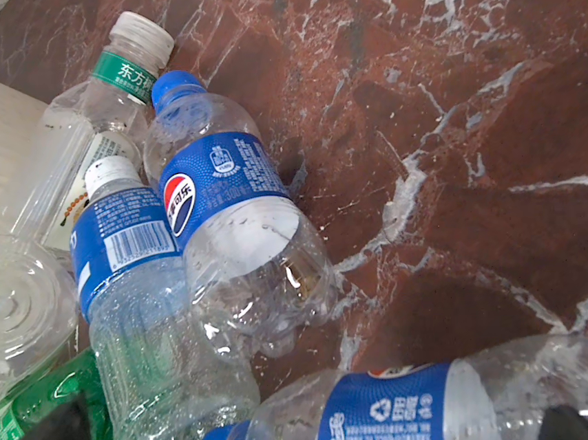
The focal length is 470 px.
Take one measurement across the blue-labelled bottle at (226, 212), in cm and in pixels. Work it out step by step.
Physical span: about 5.0 cm
Edges: (176, 237), (283, 185)
Span in pixels = sqrt((283 - 176)^2 + (237 - 185)^2) = 119 px
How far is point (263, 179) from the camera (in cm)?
21.0
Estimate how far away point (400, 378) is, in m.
0.149
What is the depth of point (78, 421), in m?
0.089
